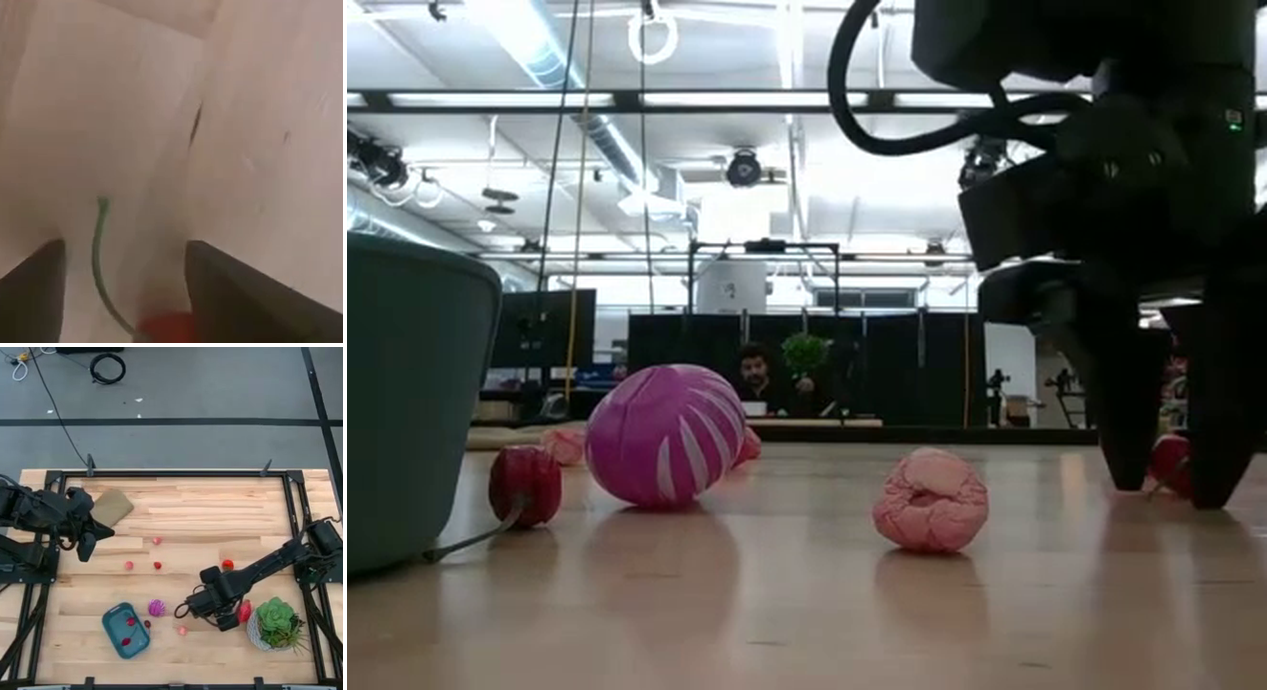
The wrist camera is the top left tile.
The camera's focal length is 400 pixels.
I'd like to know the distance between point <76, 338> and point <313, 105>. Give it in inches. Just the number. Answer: 4
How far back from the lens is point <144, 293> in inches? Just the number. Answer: 5
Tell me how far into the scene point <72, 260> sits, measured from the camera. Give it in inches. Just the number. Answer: 4
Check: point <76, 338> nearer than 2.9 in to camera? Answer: no
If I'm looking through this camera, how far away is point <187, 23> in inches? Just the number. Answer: 4
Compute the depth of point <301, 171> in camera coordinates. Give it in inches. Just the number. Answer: 4
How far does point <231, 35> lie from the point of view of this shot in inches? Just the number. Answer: 4
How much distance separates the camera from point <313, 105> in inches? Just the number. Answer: 4
